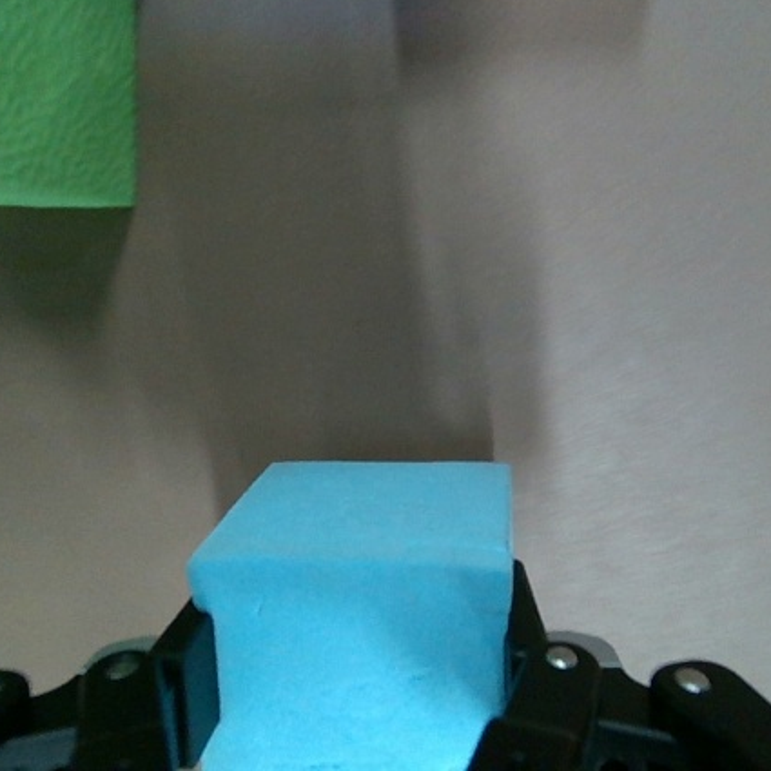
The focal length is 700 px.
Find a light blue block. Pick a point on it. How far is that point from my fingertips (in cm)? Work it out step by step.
Where the fingertips would meet: pixel (367, 594), depth: about 16.4 cm
Light blue block: pixel (351, 581), depth: about 12.5 cm
Forward = object depth - fingertip depth = 12.5 - 16.4 = -3.9 cm
Right of the fingertips: about 0.0 cm
Down from the fingertips: about -1.7 cm
Straight-line distance = sqrt(forward^2 + right^2 + down^2) = sqrt((-3.9)^2 + 0.0^2 + (-1.7)^2) = 4.3 cm
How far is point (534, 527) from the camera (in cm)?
19.3
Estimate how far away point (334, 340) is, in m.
0.190
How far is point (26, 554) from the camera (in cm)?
20.2
